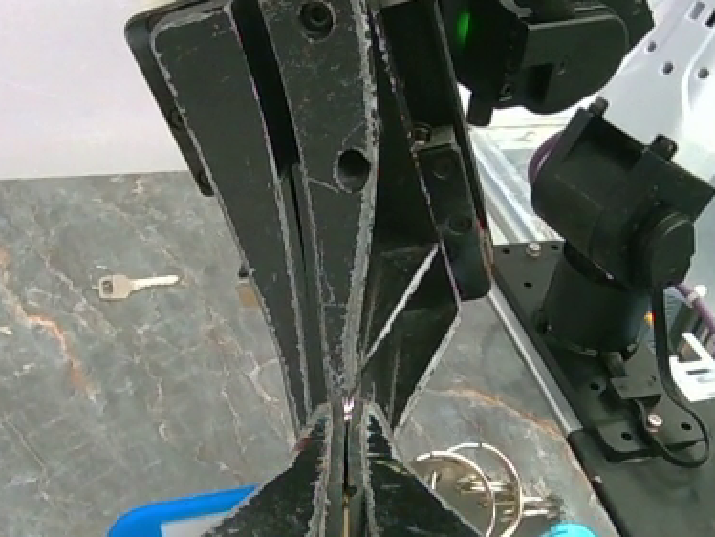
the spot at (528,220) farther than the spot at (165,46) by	44.1cm
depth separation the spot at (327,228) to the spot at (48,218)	39.2cm
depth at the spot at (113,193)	59.3cm
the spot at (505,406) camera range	44.7cm
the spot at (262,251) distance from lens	17.3cm
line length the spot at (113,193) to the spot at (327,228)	46.6cm
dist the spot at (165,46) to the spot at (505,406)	33.5cm
